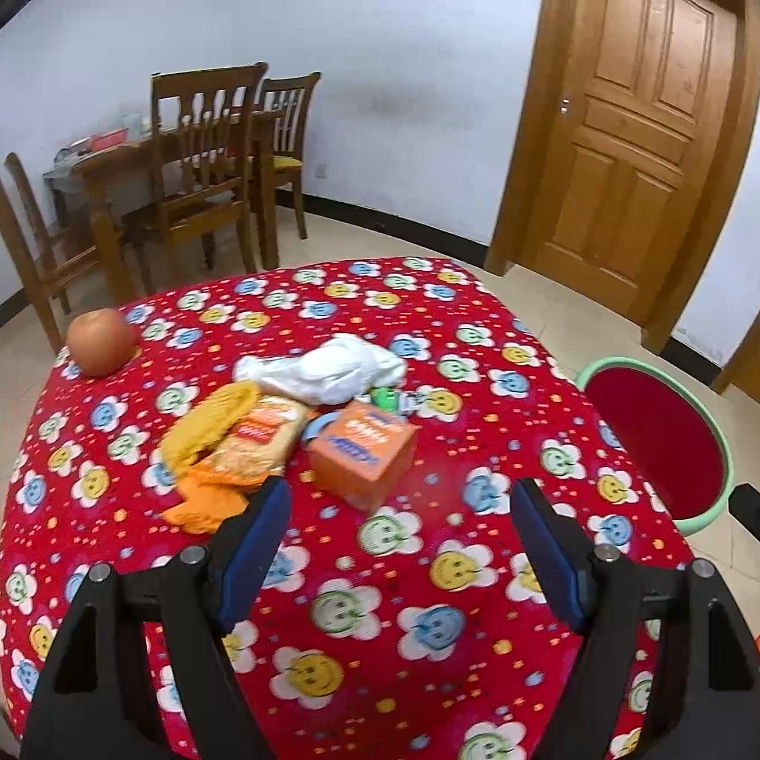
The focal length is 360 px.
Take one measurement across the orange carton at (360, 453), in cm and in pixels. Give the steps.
True span: about 5.9 cm
Opposite edges: (335, 496), (385, 412)
Span in pixels = sqrt((385 - 335)^2 + (496 - 412)^2) = 98 px
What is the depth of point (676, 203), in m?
1.13
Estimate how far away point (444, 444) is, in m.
0.26
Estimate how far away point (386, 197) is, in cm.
175.6
